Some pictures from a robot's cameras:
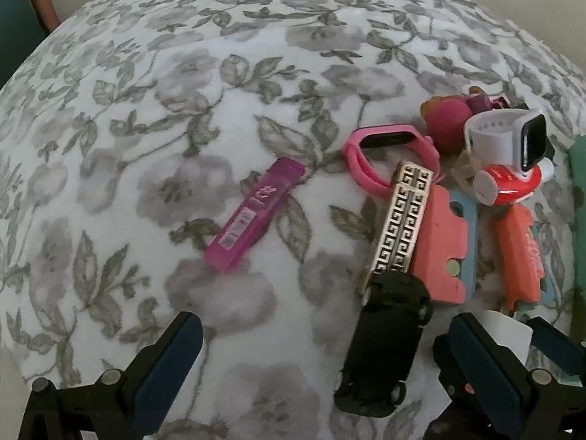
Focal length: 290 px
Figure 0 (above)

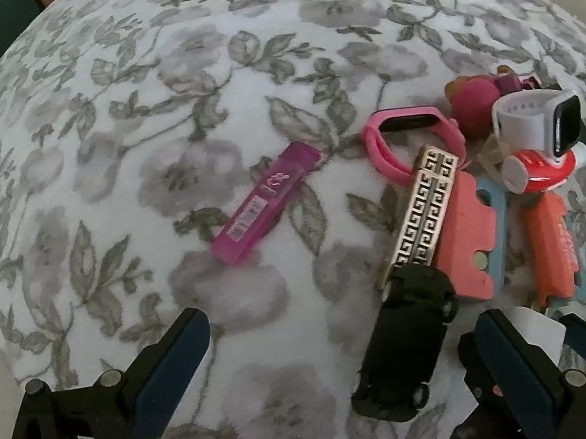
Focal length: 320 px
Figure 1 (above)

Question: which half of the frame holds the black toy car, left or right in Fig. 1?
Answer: Right.

